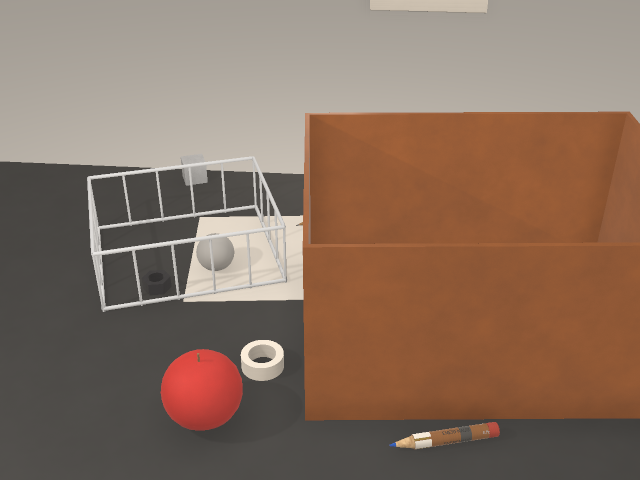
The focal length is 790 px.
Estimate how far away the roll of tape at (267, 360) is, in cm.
88.4
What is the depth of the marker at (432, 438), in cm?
81.9
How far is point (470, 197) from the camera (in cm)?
102.7
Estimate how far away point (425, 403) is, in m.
0.82
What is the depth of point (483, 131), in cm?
97.6
